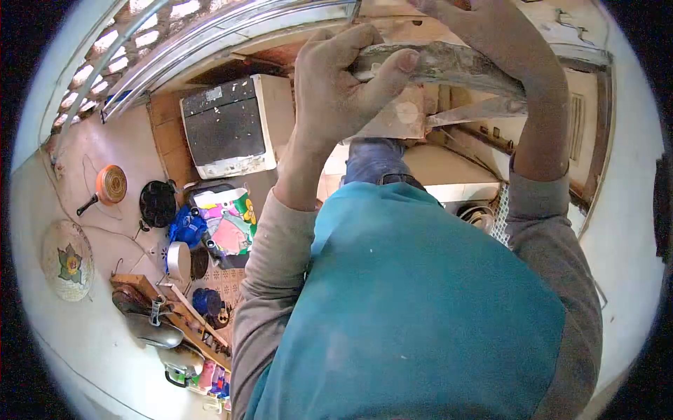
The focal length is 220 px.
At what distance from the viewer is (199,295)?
1152 millimetres

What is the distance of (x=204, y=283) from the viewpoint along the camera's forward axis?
1.248m

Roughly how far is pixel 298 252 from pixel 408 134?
533 millimetres

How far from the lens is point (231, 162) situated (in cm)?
110.9

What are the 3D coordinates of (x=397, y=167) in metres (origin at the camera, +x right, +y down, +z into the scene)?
(0.141, -0.101, 0.519)

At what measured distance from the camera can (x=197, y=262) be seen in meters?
1.201

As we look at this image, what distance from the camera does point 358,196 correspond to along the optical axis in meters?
0.363

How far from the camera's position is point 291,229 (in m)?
0.229

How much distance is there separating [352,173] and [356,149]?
9.9 cm

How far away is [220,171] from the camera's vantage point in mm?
1143

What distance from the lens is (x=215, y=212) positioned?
1214 millimetres

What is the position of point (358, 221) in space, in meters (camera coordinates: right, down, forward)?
(0.024, 0.018, 0.300)

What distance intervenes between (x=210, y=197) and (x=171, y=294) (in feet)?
2.119

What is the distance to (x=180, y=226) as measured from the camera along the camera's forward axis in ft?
3.440

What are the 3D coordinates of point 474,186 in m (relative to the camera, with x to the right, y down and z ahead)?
(0.894, -0.144, 1.247)
